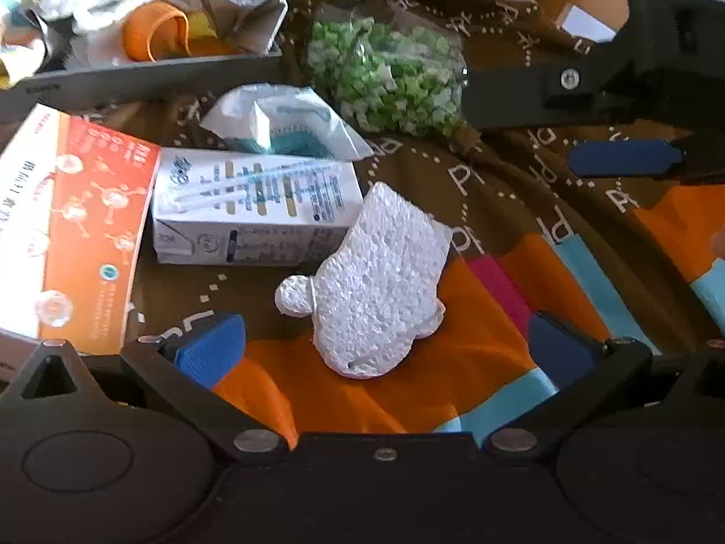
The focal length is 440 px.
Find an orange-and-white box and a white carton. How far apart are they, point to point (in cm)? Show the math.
Orange-and-white box: at (40, 258), depth ≈ 12.2 cm
White carton: at (271, 220), depth ≈ 21.1 cm
Gap in the image plane ≈ 7.0 cm
Depth gap = 21.1 - 12.2 = 8.9 cm
Straight-line distance = sqrt(gap in the image plane^2 + depth gap^2) = sqrt(7.0^2 + 8.9^2) = 11.3 cm
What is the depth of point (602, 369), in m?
0.080
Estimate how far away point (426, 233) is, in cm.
23.5
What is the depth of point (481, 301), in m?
0.227
